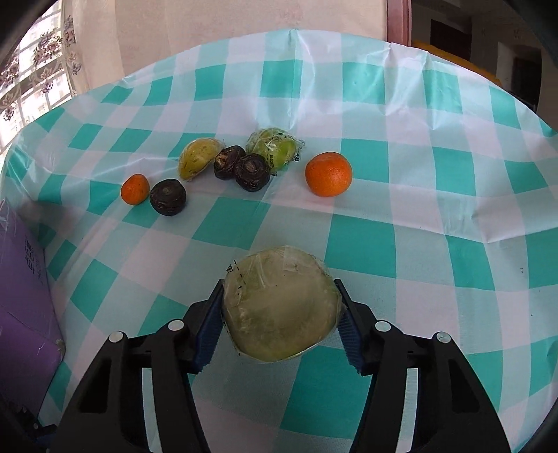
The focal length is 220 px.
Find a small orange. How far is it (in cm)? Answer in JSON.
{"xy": [328, 172], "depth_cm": 18.3}
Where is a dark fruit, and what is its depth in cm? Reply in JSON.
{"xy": [167, 197], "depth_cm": 19.1}
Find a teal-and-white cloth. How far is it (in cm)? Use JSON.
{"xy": [442, 231], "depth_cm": 16.5}
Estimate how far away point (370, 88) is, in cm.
21.3
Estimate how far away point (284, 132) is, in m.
0.225
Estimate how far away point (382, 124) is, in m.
0.223
